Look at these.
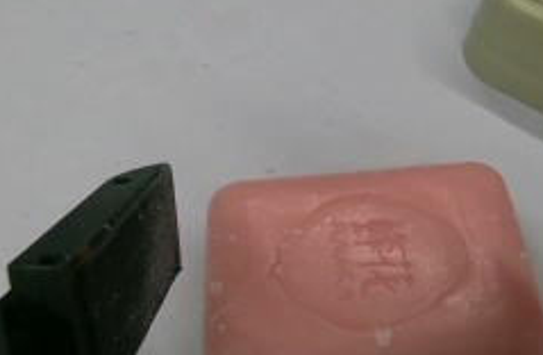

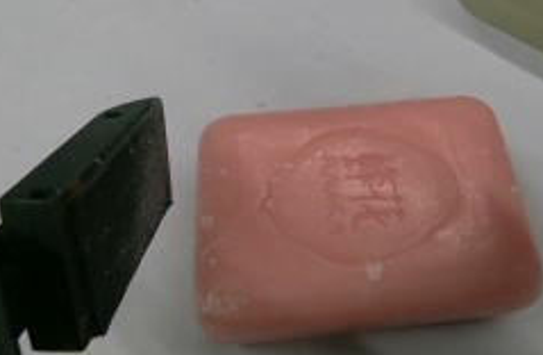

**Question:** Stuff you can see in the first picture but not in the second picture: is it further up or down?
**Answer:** Up.

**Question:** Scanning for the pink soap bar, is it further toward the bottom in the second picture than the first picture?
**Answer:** No.

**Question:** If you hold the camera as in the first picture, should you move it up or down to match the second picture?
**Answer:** Down.

